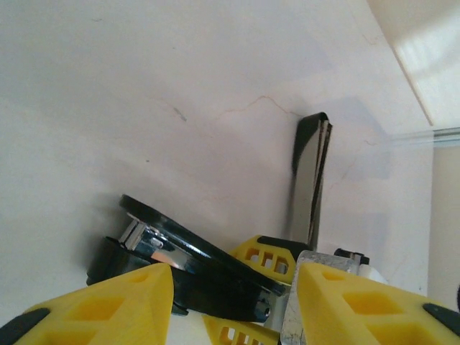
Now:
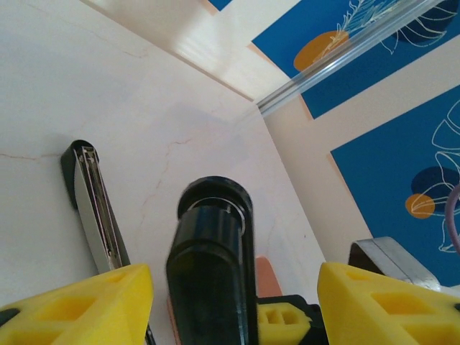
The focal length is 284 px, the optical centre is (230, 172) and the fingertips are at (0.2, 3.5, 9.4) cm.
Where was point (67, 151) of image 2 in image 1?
[311, 117]
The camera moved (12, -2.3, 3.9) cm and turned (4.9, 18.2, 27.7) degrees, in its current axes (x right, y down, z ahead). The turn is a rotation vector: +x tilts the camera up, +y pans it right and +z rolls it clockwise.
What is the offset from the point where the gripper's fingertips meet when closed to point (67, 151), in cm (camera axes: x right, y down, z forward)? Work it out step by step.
Same point in image 1: (311, 117)
Lens distortion: small
With the camera's turn undone = (311, 117) rotated by (-4.9, -18.2, -27.7) degrees = (194, 133)
Disparity in x = 194 - 67 = 127 px
Pixels from centre = 194 - 230 = -36 px
Depth = (focal length * move right - pixels from centre * move ahead) / disparity = (284 * 12 - (-36) * 3.9) / 127 = (3408 - (-140.4)) / 127 = 3548.4 / 127 = 27.9 cm
Right of the camera = (x - centre x) * depth / focal length = (67 - 230) * 27.9 / 284 = -16.0 cm
Down from the camera = (y - centre y) * depth / focal length = (151 - 172) * 27.9 / 284 = -2.1 cm
Offset = (right, down, depth) - fingertips = (-16.0, -2.1, 27.9) - (0.2, 3.5, 9.4) = (-16.2, -5.6, 18.5) cm
Between the fingers? no
